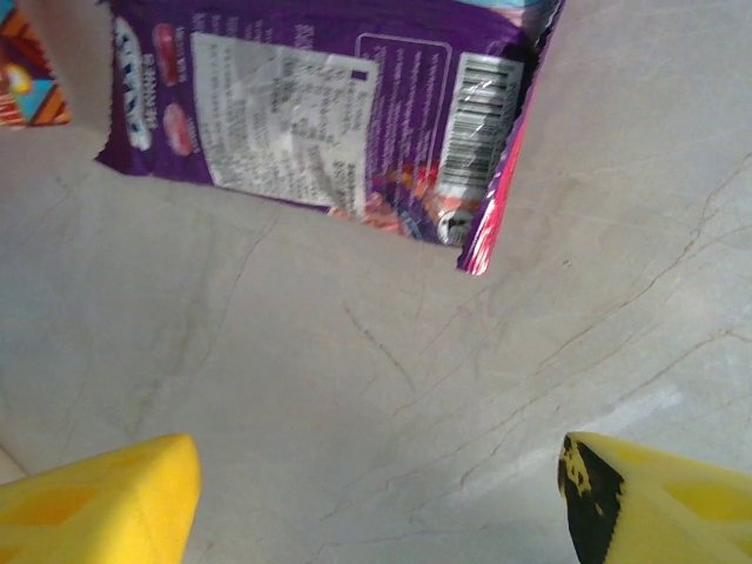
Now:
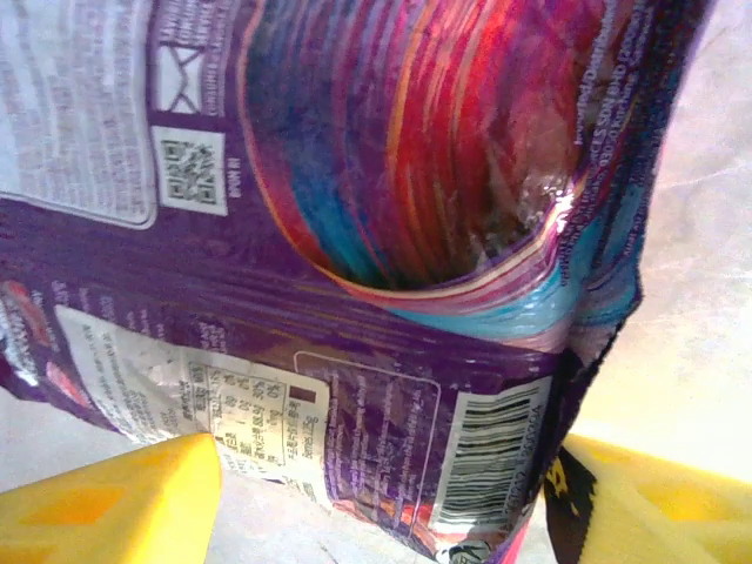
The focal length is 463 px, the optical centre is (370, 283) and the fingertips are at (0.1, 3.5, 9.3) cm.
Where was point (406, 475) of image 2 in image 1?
[422, 134]
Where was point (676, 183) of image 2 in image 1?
out of view
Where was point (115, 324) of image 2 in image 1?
[236, 38]
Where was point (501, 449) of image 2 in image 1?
[487, 112]
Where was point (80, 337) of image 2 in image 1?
[206, 58]
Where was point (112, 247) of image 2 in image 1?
out of view
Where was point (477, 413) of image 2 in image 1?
[473, 70]
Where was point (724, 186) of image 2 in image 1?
out of view
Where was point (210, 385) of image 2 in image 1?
[295, 78]
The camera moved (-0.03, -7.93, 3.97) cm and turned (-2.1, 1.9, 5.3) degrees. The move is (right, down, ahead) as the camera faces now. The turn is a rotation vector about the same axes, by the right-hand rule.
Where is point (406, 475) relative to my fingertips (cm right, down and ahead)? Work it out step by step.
Same point in image 1: (422, 134)
Lens distortion: small
With the camera's turn undone = (422, 134) rotated by (2.1, -1.9, -5.3) degrees = (392, 112)
Shift in y = 112 - 475 = -363 px
Pixels from centre = 112 - 283 = -171 px
Depth = (focal length · move down - pixels from centre · move ahead) / shift = (463 · (-7.93) - (-171) · 3.97) / (-363) = (-3671.59 - (-678.87)) / (-363) = -2992.72 / (-363) = 8.2 cm
Right of the camera = (x - centre x) · depth / focal length = (406 - 370) · 8.2 / 463 = 0.6 cm
Down from the camera = (y - centre y) · depth / focal length = (475 - 283) · 8.2 / 463 = 3.4 cm
From the fingertips = (right, down, depth) - fingertips = (0.6, 3.4, 8.2) - (0.1, 3.5, 9.3) = (0.5, -0.1, -1.1) cm
If I closed now, would that point be between the fingertips? yes
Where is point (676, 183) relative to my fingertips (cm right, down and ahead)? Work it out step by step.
Same point in image 1: out of view, so can't triangulate
Estimated depth ≈ 7.6 cm
Right of the camera = (x - centre x) · depth / focal length = (676 - 370) · 7.6 / 463 = 5.0 cm
Down from the camera = (y - centre y) · depth / focal length = (183 - 283) · 7.6 / 463 = -1.6 cm
From the fingertips = (right, down, depth) - fingertips = (5.0, -1.6, 7.6) - (0.1, 3.5, 9.3) = (4.9, -5.1, -1.7) cm
If I closed now, would that point be between the fingertips? no
